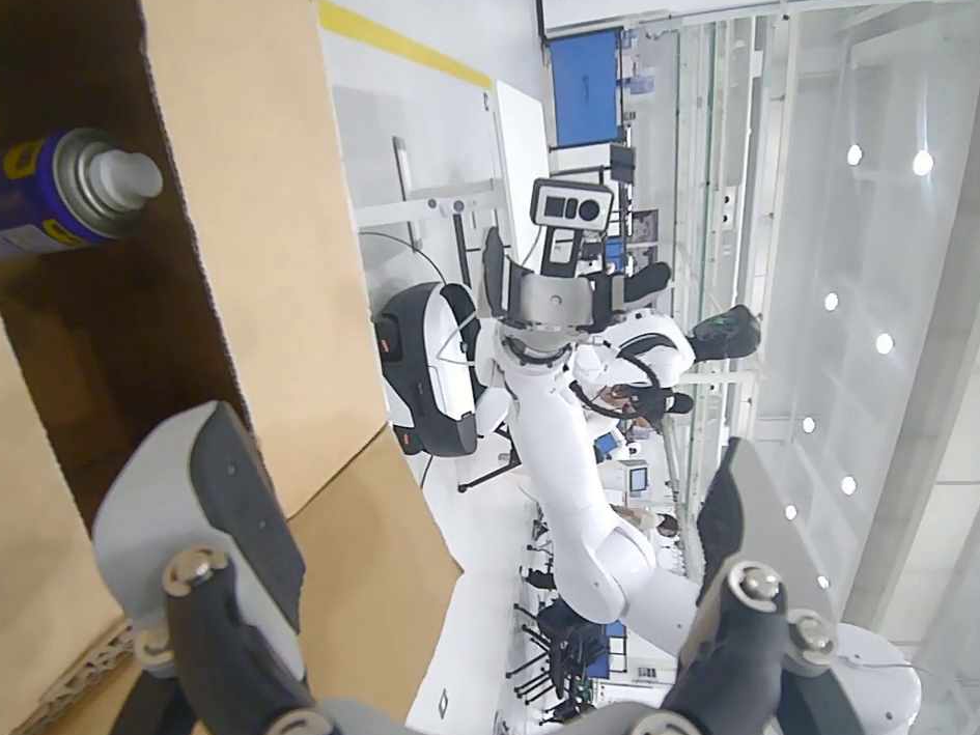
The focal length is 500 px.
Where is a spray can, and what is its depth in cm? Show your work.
Location: (52, 193)
Endpoints: (49, 135), (77, 249)
Size in pixels = √((77 - 49)² + (249 - 135)²) = 117 px
Actual size ≈ 4.4 cm
Depth = focal length · actual size / size in pixels = 500 · 4.4 / 117 = 18.8 cm
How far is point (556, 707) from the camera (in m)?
4.688
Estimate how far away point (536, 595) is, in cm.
514.3
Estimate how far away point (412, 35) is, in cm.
240.7
